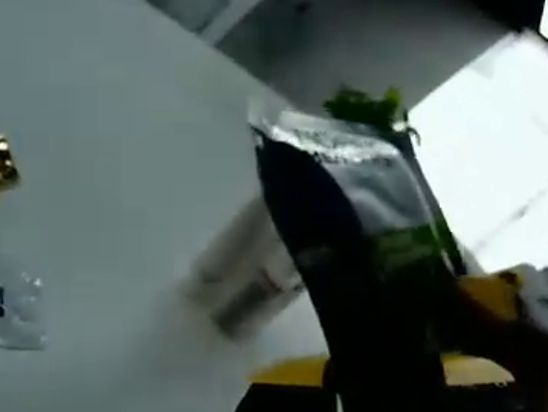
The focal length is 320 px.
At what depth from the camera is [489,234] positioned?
1883mm

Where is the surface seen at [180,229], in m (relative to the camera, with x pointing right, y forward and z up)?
(-0.108, 0.362, -0.026)

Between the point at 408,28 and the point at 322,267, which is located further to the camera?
the point at 408,28

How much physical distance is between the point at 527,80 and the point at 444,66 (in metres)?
0.686

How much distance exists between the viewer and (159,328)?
247 mm

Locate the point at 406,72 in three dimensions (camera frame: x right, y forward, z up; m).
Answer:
(1.009, 2.304, 1.100)

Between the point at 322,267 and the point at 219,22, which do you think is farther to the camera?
the point at 219,22

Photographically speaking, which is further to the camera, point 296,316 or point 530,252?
point 530,252

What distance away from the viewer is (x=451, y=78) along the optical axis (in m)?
2.118

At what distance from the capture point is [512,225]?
5.889 ft

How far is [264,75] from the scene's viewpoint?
3009mm

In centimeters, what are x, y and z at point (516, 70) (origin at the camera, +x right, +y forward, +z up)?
(179.0, 183.8, 111.0)

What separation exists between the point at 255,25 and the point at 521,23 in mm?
2616

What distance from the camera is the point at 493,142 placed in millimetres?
1916

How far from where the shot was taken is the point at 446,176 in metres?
2.090

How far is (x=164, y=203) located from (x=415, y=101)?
237.2cm

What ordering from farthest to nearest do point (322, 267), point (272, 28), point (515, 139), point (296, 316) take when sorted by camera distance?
point (272, 28) > point (515, 139) > point (296, 316) > point (322, 267)

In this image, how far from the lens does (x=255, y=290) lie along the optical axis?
27.2 cm

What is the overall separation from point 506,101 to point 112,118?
2.516 metres

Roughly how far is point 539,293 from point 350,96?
37.64 inches

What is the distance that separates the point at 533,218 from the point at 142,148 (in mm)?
2341

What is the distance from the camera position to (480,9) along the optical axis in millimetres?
2010

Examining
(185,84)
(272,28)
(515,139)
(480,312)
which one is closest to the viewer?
(480,312)
